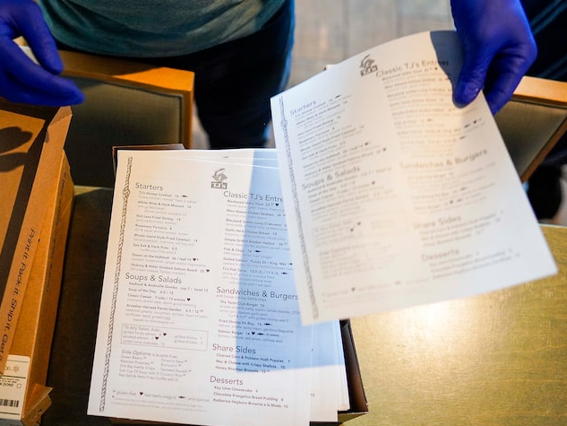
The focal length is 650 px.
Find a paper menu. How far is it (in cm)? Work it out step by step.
Position in the image: (400, 185)
Edge pixels: (336, 66), (457, 295)
Span in the image = √((457 − 336)² + (295 − 66)²) = 259 px
Physical span ≈ 24.8 cm
Depth = focal length × physical span / span in the image = 650 × 24.8 / 259 = 62.2 cm
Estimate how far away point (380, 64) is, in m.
0.65
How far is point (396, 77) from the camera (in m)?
0.65
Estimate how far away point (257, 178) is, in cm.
75.3
